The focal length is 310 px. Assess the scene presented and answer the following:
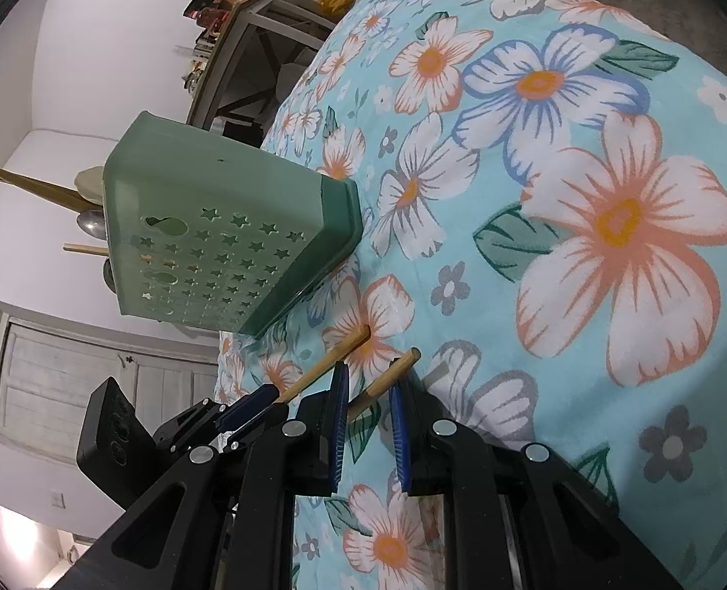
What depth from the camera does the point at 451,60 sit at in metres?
0.108

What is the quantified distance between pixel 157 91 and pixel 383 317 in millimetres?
2656

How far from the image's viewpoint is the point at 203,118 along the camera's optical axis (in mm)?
822

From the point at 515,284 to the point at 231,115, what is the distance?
2.403 m

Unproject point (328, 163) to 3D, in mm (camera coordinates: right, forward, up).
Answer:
(-26, 213, 99)

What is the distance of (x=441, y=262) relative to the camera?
4.26 inches

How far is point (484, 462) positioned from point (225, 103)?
2.218 metres

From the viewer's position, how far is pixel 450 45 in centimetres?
10.9

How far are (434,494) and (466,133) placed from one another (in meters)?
0.122

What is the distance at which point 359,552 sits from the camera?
111 millimetres

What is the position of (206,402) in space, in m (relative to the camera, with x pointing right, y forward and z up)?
(-0.141, 0.236, -0.096)

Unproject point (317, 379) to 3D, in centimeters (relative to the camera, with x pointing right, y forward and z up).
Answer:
(-2.5, 16.3, -4.6)

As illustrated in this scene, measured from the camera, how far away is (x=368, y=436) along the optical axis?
126 millimetres

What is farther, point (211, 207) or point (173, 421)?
point (173, 421)

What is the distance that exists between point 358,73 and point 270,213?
5.36 inches

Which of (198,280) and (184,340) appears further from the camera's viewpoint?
(184,340)

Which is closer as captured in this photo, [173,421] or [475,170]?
[475,170]

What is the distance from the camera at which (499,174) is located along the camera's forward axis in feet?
0.292

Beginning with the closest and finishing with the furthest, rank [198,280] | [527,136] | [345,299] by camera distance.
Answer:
[527,136] < [345,299] < [198,280]

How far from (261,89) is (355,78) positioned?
1917 mm

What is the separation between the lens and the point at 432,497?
0.091 meters

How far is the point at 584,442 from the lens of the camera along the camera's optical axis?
55 millimetres

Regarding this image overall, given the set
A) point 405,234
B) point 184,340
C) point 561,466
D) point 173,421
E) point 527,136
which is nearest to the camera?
point 561,466
